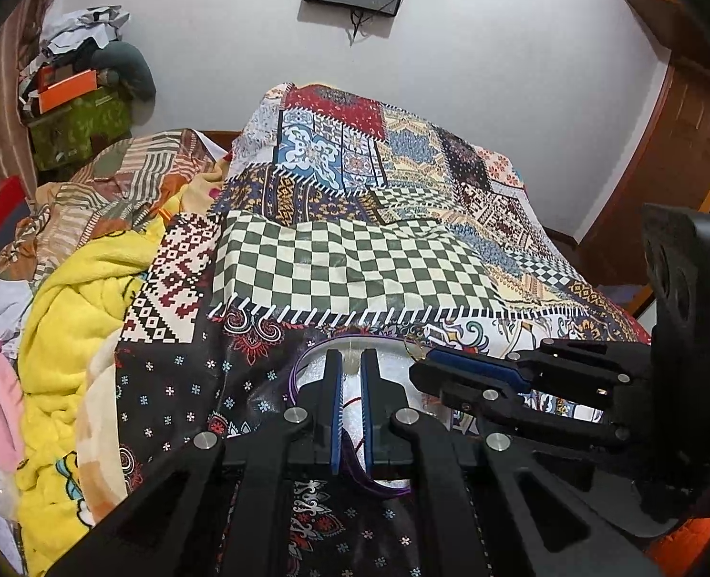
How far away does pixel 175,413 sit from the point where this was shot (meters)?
0.146 m
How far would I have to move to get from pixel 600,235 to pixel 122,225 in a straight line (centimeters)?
253.1 cm
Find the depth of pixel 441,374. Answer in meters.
0.133 m
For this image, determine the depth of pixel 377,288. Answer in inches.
9.3 in
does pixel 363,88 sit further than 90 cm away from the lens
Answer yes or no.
Yes
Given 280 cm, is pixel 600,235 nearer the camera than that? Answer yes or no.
Yes
